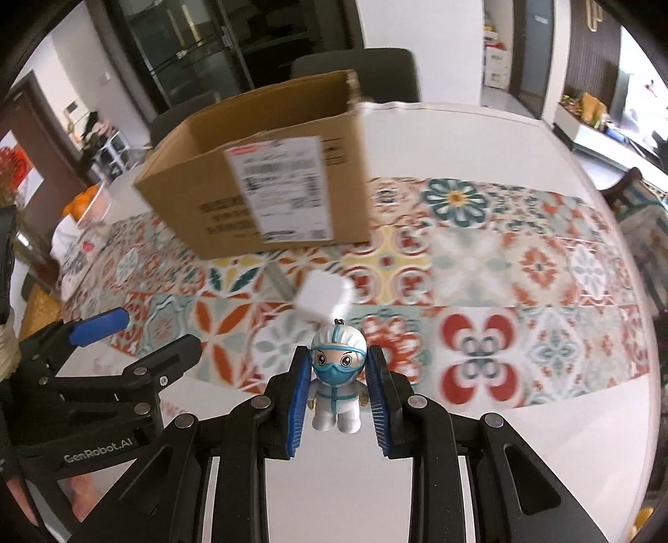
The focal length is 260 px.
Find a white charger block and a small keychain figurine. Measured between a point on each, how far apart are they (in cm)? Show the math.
White charger block: pixel (323, 298), depth ~ 22.6 cm
Small keychain figurine: pixel (339, 346), depth ~ 10.6 cm
Gap in the image plane ~ 2.0 cm
Depth gap = 22.6 - 10.6 = 12.0 cm
Distance = sqrt(gap in the image plane**2 + depth gap**2) = sqrt(2.0**2 + 12.0**2) = 12.2 cm
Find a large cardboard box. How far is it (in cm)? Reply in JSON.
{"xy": [263, 170], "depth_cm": 18.9}
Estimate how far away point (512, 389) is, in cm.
18.0
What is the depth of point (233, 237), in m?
0.27
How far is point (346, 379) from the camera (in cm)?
10.6
